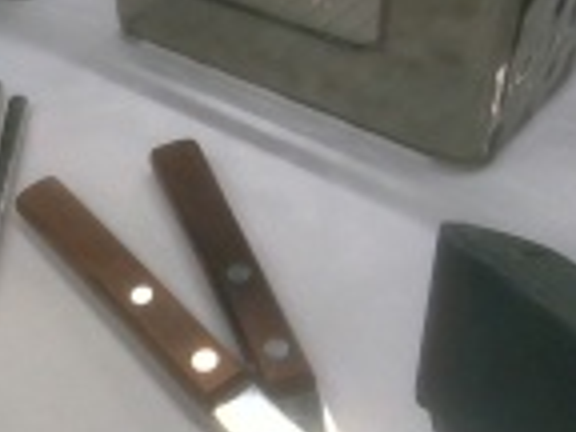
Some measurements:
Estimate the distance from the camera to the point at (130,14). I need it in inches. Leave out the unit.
12.9
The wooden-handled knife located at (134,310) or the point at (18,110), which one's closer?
wooden-handled knife located at (134,310)
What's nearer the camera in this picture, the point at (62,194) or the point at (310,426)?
point at (310,426)
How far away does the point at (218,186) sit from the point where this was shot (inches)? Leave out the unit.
10.2
